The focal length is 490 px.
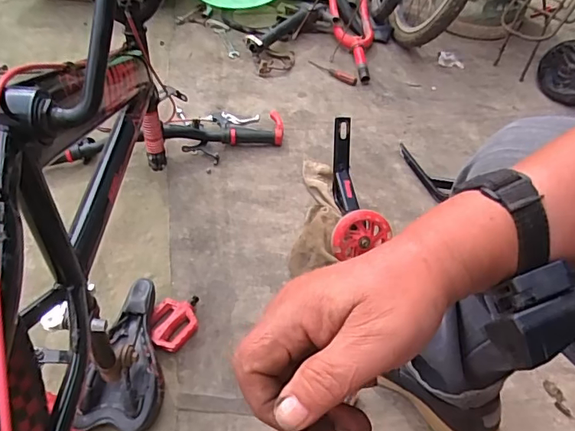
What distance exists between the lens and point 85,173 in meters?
0.997

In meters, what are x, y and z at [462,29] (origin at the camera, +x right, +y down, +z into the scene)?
(0.476, -0.506, 1.331)

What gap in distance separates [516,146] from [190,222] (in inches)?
25.39

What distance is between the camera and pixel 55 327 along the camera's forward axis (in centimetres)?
53.6

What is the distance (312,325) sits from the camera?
9.67 inches

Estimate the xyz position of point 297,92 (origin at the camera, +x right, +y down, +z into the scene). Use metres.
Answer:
(0.023, -0.304, 1.202)

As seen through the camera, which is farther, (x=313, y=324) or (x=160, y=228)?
(x=160, y=228)

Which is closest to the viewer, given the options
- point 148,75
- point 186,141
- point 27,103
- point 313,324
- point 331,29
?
point 313,324

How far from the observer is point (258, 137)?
108.6 centimetres

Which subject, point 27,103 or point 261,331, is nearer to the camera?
point 261,331

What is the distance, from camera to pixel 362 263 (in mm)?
262

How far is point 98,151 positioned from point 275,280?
47.2 cm

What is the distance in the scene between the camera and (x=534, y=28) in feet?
4.474

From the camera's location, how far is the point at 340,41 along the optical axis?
1.326 m

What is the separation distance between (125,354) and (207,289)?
0.190 metres

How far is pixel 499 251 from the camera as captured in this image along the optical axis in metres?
0.269

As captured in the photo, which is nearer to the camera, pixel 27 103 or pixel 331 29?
pixel 27 103

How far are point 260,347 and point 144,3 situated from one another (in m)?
0.694

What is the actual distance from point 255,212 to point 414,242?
2.236 feet

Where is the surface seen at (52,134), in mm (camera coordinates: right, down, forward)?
(-178, -61, 367)

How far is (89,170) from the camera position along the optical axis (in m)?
1.004

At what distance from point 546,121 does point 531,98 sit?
3.070ft

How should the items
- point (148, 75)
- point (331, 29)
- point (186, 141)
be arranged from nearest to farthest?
point (148, 75)
point (186, 141)
point (331, 29)
